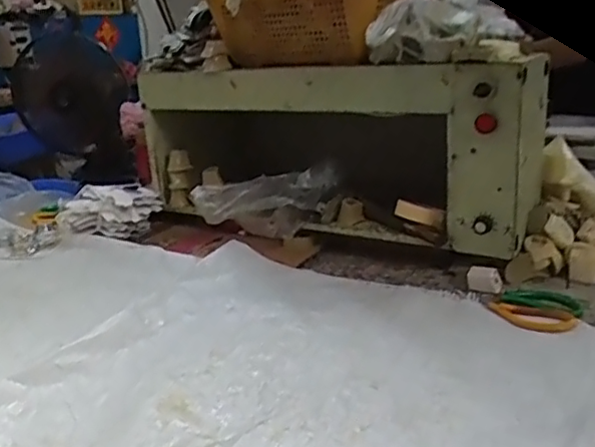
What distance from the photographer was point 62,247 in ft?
3.668

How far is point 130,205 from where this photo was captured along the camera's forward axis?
1.134 meters

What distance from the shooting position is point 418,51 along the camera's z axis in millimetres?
854

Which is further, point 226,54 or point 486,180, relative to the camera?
point 226,54

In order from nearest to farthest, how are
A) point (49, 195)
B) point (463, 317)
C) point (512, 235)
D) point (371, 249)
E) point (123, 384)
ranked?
1. point (123, 384)
2. point (463, 317)
3. point (512, 235)
4. point (371, 249)
5. point (49, 195)

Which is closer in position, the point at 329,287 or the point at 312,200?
the point at 329,287

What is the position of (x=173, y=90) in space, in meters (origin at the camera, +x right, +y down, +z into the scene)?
(-0.232, -0.249, 1.111)

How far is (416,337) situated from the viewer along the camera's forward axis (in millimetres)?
755

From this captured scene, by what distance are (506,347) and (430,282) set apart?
0.724 feet

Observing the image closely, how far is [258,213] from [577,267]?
0.524 metres

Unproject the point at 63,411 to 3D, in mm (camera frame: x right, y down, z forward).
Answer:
(-256, 206, 649)

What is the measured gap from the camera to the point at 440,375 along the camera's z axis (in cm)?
67.8

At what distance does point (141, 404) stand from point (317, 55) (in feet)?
2.003

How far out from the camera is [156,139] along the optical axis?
3.842ft

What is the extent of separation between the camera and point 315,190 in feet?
3.377

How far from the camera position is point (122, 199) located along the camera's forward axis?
1.141 metres

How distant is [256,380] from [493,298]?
0.373 metres

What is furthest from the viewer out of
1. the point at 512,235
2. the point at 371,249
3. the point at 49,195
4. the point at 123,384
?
the point at 49,195

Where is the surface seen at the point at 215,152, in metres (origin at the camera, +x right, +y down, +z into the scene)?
(-0.173, -0.149, 1.253)

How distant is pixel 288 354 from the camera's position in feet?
2.392

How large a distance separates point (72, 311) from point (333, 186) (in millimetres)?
485

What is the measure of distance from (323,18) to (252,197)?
319 millimetres

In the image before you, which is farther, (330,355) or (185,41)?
(185,41)
